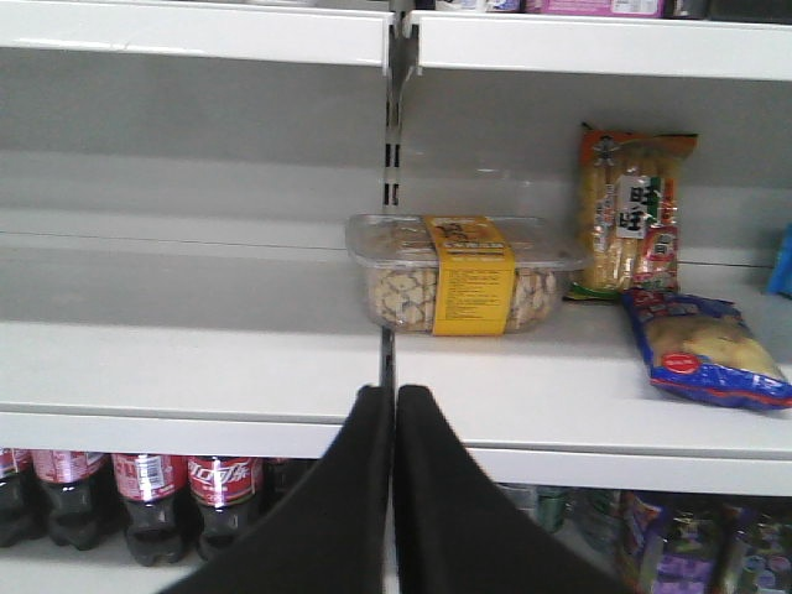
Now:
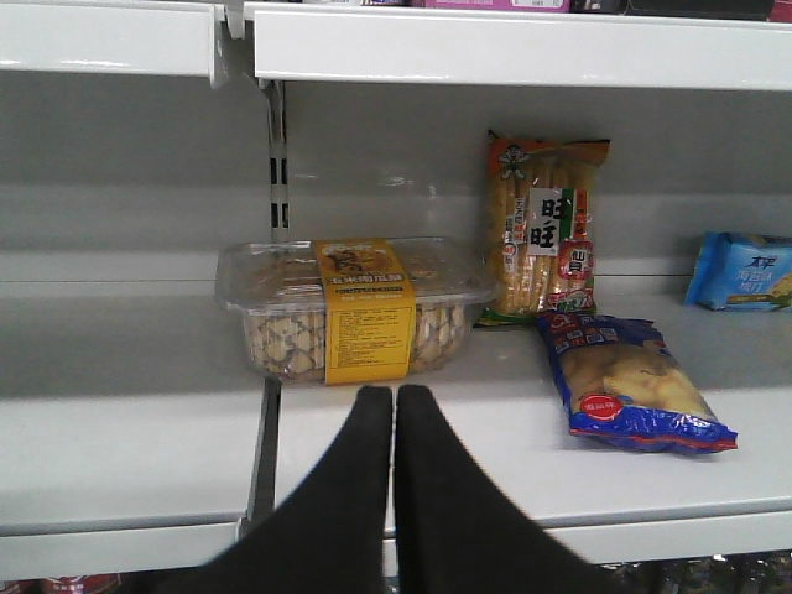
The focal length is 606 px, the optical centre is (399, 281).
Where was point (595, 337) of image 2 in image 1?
[677, 309]
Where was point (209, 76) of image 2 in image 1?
[383, 65]
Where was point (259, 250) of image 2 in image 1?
[376, 220]
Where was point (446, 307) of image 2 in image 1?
[540, 274]
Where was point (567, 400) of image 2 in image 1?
[649, 358]
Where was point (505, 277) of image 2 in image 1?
[594, 256]
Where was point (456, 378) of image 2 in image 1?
[545, 338]
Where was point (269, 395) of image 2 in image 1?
[384, 339]
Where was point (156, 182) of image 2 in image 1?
[289, 162]
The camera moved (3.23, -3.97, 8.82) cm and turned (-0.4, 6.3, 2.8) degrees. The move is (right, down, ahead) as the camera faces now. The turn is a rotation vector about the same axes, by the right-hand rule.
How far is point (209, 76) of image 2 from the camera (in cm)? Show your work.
In image 1: (383, 65)
Lens distortion: small
Without the rotation = (383, 65) rotated by (0.4, -6.3, -2.8) degrees = (305, 61)
Shift in x = 305 - 209 = 96 px
Pixels from centre = 305 - 399 = -94 px
Depth = (focal length * move right - pixels from centre * move ahead) / shift = (606 * 3.23 - (-94) * 8.82) / 96 = (1957.38 - (-829.08)) / 96 = 2786.46 / 96 = 29.0 cm
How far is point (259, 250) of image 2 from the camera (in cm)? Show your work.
In image 1: (376, 220)
Lens distortion: small
Without the rotation = (376, 220) rotated by (0.4, -6.3, -2.8) degrees = (306, 218)
Shift in x = 306 - 259 = 47 px
Pixels from centre = 306 - 399 = -93 px
Depth = (focal length * move right - pixels from centre * move ahead) / shift = (606 * 3.23 - (-93) * 8.82) / 47 = (1957.38 - (-820.26)) / 47 = 2777.64 / 47 = 59.1 cm
